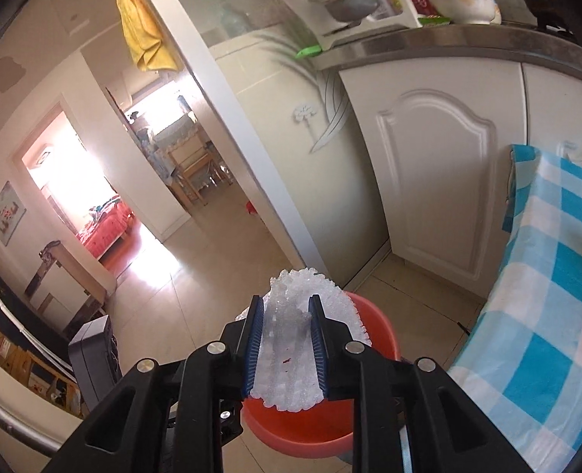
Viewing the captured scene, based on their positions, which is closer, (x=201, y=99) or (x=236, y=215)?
(x=201, y=99)

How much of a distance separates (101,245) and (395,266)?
4.188 m

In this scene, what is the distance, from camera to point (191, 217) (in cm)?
234.5

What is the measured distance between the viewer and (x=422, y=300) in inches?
28.59

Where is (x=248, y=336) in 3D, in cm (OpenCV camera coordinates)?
(-1.6, 3.8, 8.3)

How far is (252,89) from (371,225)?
2.010 ft

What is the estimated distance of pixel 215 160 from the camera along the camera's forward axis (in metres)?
2.407

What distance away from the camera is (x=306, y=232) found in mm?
636

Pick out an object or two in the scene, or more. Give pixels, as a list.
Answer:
- white foam net [287,358]

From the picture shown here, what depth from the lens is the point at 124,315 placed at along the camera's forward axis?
1572 millimetres

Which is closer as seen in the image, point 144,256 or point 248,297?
point 248,297

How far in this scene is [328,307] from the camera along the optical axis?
12.1 centimetres

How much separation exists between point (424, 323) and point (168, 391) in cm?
81.3

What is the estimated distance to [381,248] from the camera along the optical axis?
0.912 meters

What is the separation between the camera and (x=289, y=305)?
0.116m

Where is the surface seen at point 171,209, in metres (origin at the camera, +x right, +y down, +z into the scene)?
(-1.234, -0.287, 2.219)

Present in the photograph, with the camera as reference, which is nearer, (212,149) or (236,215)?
(236,215)

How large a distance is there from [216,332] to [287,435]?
963 mm
